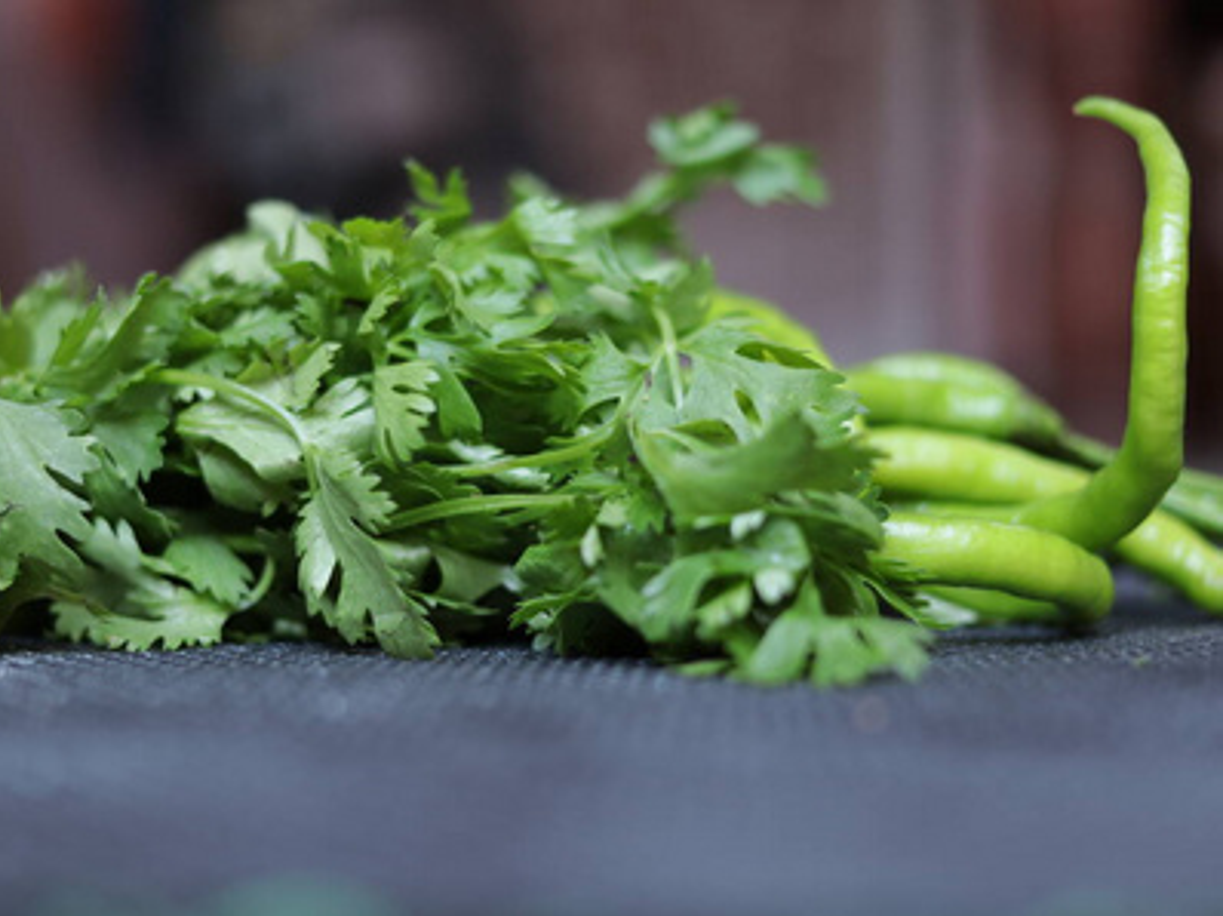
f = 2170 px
### Depth reading at the cilantro leaf @ x=354, y=560? Round it. Don't use digits.
Thirty-five centimetres

### dist the coriander stem @ x=474, y=508 to the cilantro leaf @ x=354, y=560? Round it. Don't use digits.
Two centimetres

### Can you estimate how far point x=975, y=474 is from the green chili pepper @ x=1141, y=456? Round it. Don't use digits.
Six centimetres

### What's the spatial distance between point x=656, y=545 and point x=118, y=505? Round it. Don't use digits.
Ten centimetres

